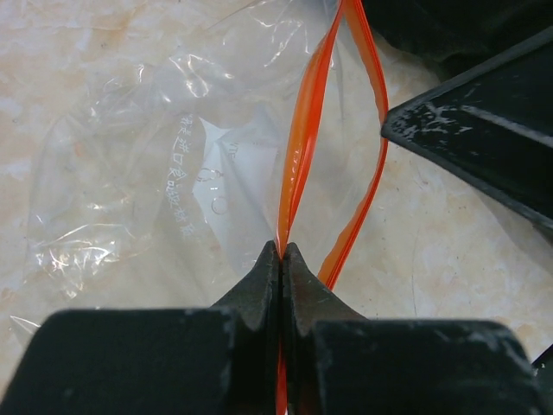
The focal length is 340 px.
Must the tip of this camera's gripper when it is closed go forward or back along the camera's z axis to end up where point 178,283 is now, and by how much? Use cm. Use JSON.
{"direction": "forward", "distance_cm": 11.1}

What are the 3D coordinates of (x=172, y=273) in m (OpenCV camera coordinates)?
(-0.084, 0.051, 0.262)

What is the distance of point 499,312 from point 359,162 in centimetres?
18.1

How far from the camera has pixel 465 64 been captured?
0.30 m

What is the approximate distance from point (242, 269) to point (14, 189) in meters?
0.19

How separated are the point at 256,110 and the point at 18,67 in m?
0.21

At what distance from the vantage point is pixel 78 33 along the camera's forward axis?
1.002ft

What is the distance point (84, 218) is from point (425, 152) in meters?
0.25

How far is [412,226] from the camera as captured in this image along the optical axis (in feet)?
1.00

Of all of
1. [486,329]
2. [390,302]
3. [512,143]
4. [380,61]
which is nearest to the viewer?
[486,329]

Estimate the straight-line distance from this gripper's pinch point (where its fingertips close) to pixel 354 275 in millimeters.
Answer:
152

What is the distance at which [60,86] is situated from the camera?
0.29 meters

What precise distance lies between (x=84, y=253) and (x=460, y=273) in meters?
0.31

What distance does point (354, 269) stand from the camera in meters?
0.28

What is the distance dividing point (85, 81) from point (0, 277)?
173 millimetres

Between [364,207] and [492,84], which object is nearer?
[492,84]

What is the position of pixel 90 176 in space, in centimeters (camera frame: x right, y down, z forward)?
(-15.5, -2.5, 27.2)

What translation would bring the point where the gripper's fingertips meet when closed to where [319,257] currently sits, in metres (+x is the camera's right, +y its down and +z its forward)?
(0.031, 0.022, 0.134)

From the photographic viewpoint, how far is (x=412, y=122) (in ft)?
0.45

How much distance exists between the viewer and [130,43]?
0.31m

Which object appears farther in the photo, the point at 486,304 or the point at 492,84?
the point at 486,304

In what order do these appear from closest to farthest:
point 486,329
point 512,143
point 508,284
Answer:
point 486,329, point 512,143, point 508,284

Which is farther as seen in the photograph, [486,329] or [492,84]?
[492,84]

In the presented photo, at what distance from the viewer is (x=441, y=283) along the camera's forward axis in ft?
0.96

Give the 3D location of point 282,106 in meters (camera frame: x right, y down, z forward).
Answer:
(0.002, -0.095, 0.317)

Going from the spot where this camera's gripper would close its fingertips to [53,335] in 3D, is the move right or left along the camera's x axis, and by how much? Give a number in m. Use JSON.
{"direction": "left", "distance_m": 0.024}

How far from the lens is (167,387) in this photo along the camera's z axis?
0.03 m
